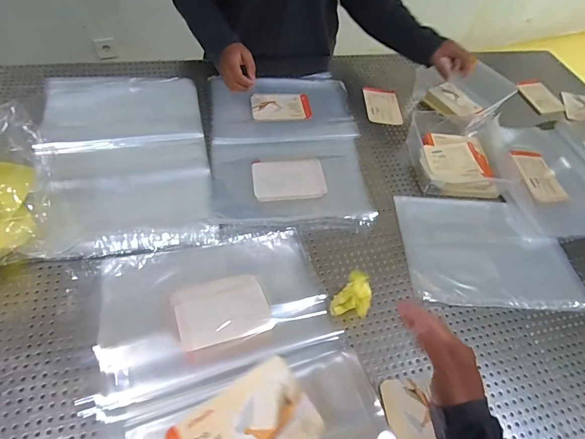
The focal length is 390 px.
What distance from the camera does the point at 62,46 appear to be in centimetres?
159.7

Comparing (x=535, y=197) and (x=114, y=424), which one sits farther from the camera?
(x=535, y=197)

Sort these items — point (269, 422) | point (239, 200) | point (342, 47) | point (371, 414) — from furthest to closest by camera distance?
point (342, 47), point (239, 200), point (371, 414), point (269, 422)

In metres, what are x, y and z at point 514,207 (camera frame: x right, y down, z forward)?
(0.452, -0.024, 0.798)

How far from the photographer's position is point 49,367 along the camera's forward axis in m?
0.53

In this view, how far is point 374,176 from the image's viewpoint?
80.8 centimetres

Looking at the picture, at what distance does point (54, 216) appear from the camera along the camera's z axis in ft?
1.97

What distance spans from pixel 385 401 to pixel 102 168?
589 mm

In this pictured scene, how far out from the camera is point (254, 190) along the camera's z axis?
75.2cm

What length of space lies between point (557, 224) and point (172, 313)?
74.8 cm

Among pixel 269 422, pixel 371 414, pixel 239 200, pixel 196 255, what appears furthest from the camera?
pixel 239 200

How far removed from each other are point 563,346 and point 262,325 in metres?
0.49

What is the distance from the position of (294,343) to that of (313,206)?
0.27m

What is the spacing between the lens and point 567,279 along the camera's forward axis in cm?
70.5

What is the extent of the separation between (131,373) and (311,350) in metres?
0.24

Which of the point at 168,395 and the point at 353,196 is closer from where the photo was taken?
the point at 168,395

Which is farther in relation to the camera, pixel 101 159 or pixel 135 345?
pixel 101 159

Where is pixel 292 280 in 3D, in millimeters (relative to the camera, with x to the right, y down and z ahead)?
(0, 101, 644)

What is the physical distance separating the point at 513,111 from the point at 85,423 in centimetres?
112.5

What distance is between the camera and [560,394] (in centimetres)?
59.1

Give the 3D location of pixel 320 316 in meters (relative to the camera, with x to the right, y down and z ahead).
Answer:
(0.043, 0.149, 0.602)

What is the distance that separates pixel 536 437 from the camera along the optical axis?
549mm

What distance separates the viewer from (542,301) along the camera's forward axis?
675 millimetres
